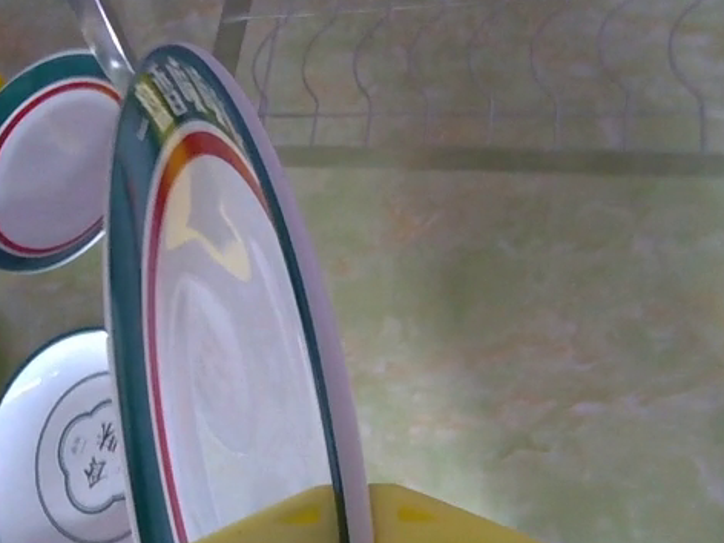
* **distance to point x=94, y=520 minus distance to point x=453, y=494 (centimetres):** 5.5
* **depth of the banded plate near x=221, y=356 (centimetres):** 17.1
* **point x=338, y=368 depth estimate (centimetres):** 7.5
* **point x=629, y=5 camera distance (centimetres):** 40.1
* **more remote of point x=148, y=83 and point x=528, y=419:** point x=528, y=419
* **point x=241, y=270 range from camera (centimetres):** 15.3
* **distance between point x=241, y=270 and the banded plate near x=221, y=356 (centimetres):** 3.3
